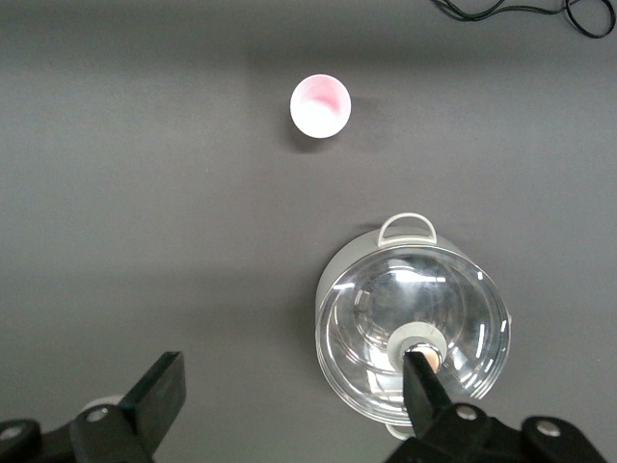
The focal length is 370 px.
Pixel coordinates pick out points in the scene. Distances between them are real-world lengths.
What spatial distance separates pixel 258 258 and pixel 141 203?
205mm

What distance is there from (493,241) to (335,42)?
1.247ft

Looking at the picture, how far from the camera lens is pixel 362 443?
2.102ft

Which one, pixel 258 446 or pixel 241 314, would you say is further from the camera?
pixel 258 446

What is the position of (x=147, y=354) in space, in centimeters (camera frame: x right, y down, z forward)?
(-27.7, 20.6, 62.9)

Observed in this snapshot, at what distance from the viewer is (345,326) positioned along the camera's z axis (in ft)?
1.788

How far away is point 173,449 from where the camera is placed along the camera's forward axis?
65.8 centimetres

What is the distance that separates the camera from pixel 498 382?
2.003 ft

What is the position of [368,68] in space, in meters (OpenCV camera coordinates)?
(0.083, -0.238, 0.540)

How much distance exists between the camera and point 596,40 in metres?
0.521

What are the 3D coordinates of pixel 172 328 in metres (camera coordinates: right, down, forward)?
(-0.232, 0.159, 0.619)

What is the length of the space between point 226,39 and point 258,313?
42.2 centimetres

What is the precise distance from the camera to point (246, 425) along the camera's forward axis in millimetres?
645

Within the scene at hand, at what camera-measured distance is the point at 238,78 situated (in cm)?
55.0

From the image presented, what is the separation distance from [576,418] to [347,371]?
1.403ft

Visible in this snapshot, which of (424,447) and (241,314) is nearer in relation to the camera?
(424,447)

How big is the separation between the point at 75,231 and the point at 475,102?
2.139 ft

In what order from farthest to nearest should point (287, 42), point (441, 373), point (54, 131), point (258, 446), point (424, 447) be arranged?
point (258, 446) > point (54, 131) > point (287, 42) > point (441, 373) > point (424, 447)

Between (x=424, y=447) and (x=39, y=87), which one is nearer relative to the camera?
(x=424, y=447)

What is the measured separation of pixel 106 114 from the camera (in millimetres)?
566

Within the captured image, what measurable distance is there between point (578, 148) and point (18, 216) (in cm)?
87.6

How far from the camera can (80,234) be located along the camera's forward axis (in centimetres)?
59.9

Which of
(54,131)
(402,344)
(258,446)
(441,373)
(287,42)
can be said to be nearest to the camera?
(402,344)
